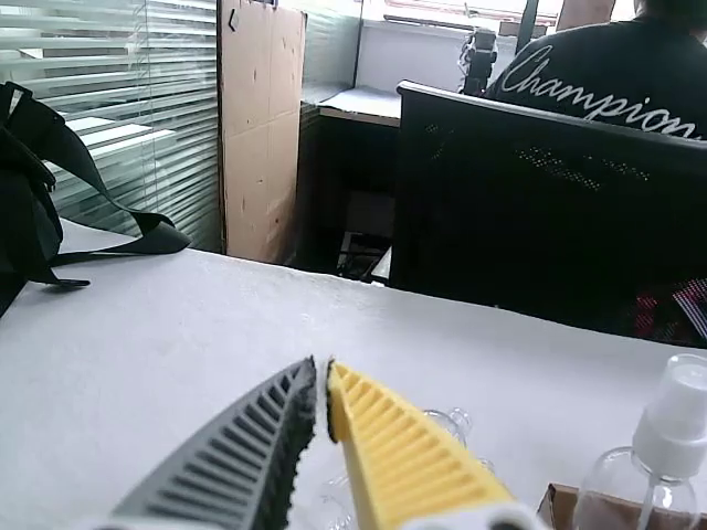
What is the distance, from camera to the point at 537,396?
32.4 centimetres

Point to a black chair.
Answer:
(530, 211)

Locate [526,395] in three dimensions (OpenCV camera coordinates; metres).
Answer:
(0.116, 0.086, 0.323)

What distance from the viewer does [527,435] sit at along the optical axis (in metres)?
0.298

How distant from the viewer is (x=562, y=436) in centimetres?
30.1

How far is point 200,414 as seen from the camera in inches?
10.64

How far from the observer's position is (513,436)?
0.968 ft

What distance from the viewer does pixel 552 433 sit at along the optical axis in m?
0.302

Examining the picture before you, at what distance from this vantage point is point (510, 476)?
273 mm

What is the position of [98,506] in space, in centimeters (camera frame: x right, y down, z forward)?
(-11.0, 10.8, 22.3)

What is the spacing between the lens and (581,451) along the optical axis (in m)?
0.295
